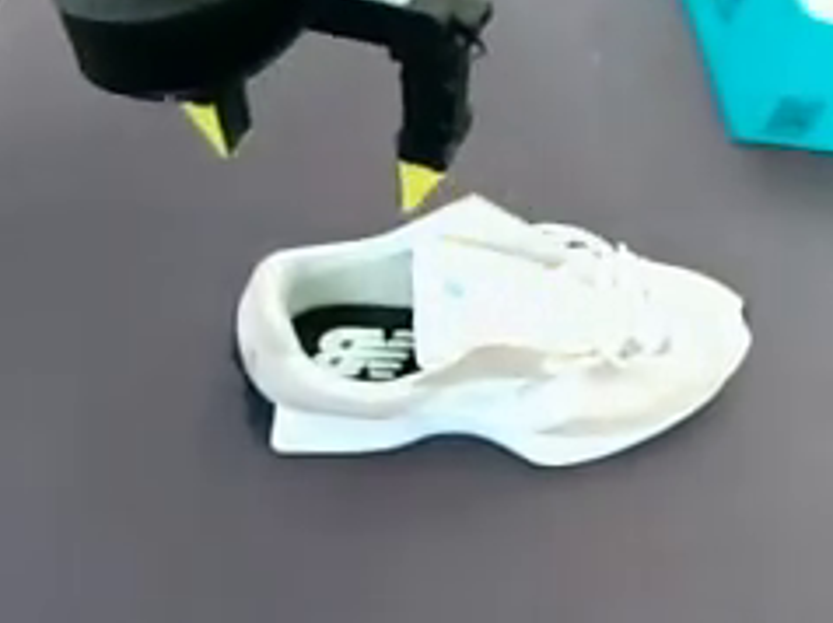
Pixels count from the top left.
**Estimate the shoe near (491, 330)'s real width, not how big it looks in the image. (in m)**
0.125

**I'd like the distance from the camera to the shoe near (491, 330). (in m)**
0.351

